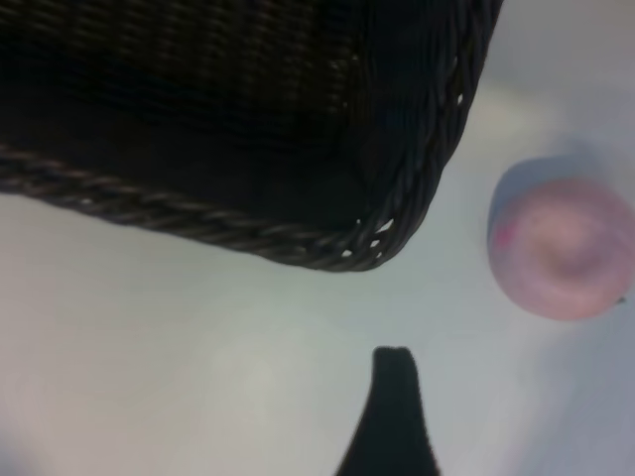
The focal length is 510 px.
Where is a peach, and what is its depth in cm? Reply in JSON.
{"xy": [563, 248], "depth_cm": 19.1}
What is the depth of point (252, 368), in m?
0.220
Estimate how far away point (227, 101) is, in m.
0.215
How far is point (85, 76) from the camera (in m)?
0.215
